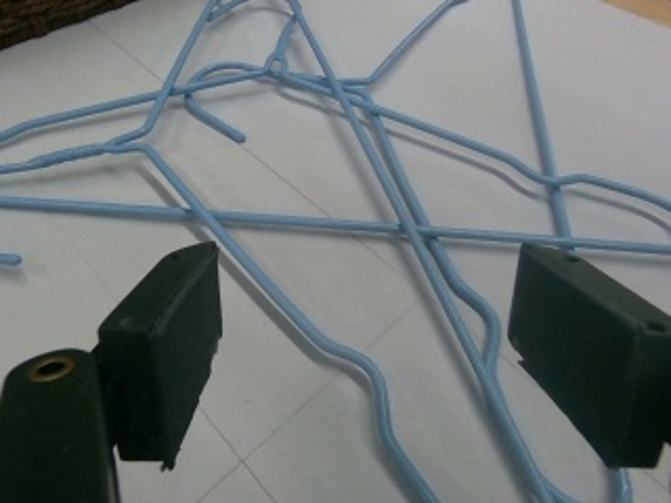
Prompt: Am I right that the spot at column 477, row 256 is closer to the camera than the spot at column 149, row 470, or not?
Response: Nope

Prompt: Let me know the depth of the spot at column 63, row 447. Answer in cm.
Response: 5.0

Prompt: Quick one: the spot at column 19, row 128 or the spot at column 628, row 445, which is farther out from the camera?
Response: spot at column 19, row 128

Prompt: Is it more than 40 cm from the camera to the spot at column 586, row 175?
Response: Nope

Prompt: In this picture, how far from the camera is the spot at column 604, row 170? Answer in cm.
Response: 23.1

